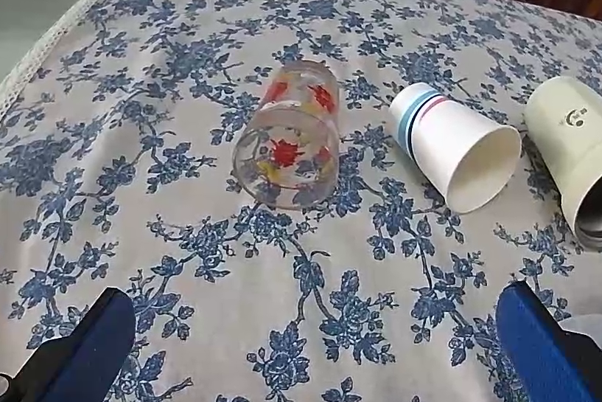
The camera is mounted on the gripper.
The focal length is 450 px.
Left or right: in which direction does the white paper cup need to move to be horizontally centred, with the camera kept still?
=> Left
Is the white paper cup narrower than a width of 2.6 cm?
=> No
